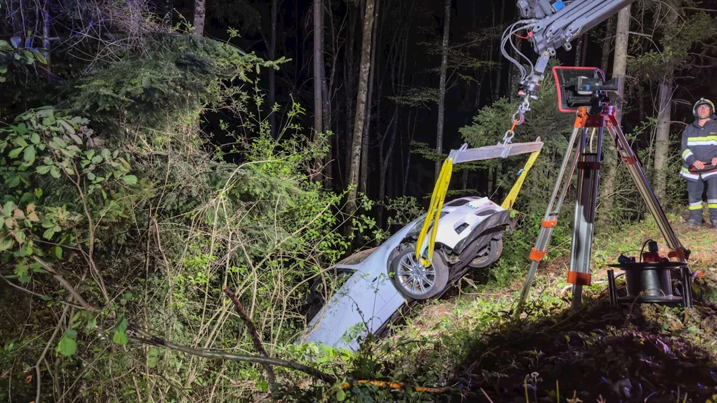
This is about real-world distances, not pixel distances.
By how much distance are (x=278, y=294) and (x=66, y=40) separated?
9.65 ft

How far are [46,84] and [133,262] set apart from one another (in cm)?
168

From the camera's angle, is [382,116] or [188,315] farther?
[382,116]

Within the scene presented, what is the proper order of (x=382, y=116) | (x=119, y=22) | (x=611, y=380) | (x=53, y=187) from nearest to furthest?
1. (x=611, y=380)
2. (x=53, y=187)
3. (x=119, y=22)
4. (x=382, y=116)

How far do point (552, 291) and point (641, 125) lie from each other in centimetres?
855

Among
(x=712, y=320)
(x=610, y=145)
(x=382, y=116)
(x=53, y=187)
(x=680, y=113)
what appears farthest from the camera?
(x=382, y=116)

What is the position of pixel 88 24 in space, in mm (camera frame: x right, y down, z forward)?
(-2436, -1596, 4098)

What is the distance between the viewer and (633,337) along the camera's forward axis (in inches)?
80.4

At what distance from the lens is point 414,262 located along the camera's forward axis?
4863mm

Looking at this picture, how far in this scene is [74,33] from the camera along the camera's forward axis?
4109 mm

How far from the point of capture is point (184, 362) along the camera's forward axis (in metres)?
3.46

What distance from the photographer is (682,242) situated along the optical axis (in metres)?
5.29

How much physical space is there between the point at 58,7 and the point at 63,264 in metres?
2.36

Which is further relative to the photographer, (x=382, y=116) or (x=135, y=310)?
(x=382, y=116)

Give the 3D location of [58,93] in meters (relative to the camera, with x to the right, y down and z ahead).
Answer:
(-2.54, -0.92, 3.84)

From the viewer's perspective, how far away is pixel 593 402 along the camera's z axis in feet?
5.47

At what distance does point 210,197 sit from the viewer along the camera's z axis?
412 cm

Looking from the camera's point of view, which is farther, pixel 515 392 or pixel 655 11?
pixel 655 11

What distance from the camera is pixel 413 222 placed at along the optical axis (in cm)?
532

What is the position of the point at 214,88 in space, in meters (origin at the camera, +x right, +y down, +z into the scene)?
(-1.51, -1.19, 4.76)

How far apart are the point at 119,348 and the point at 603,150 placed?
24.4 feet

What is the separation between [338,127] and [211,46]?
1434cm

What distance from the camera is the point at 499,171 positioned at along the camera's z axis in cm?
864
